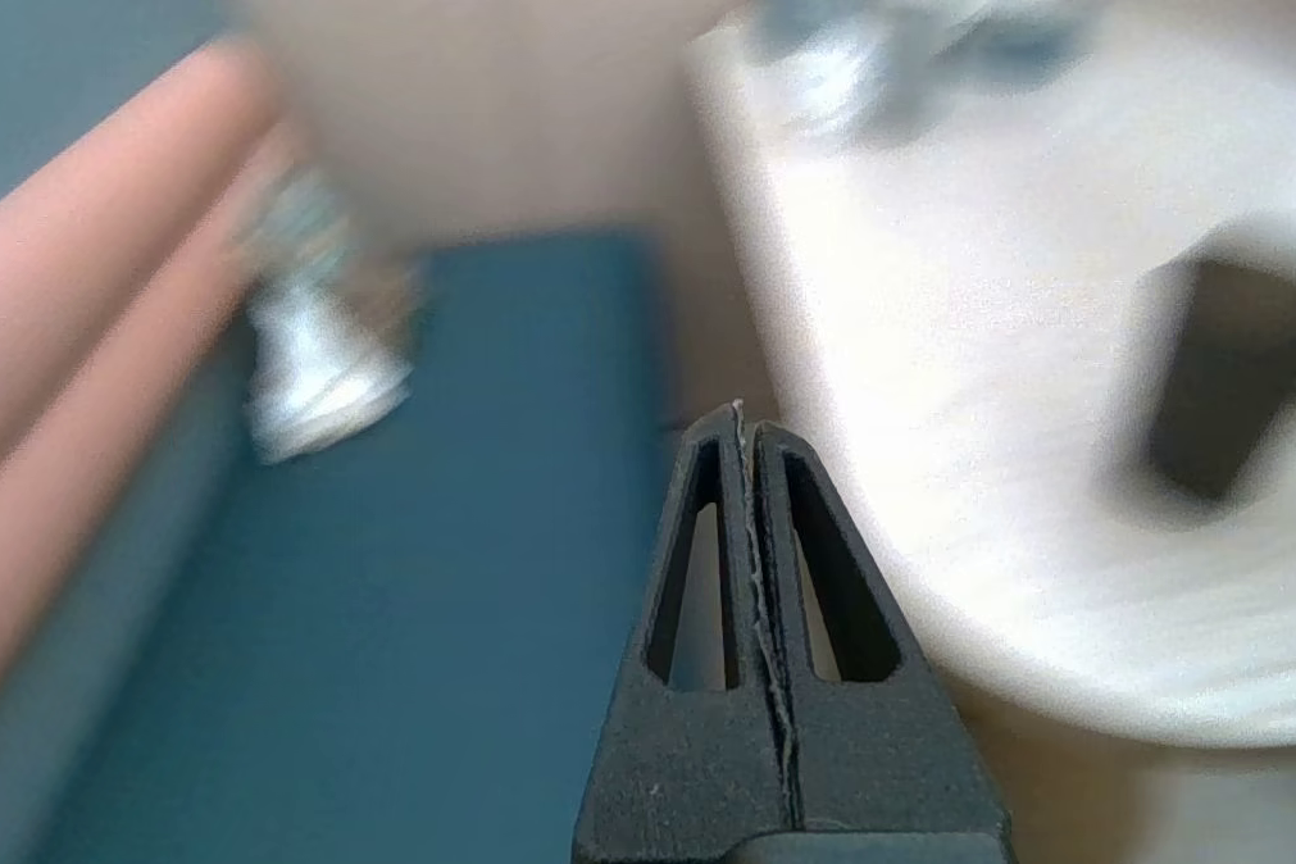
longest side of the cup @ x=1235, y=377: 0.11 m
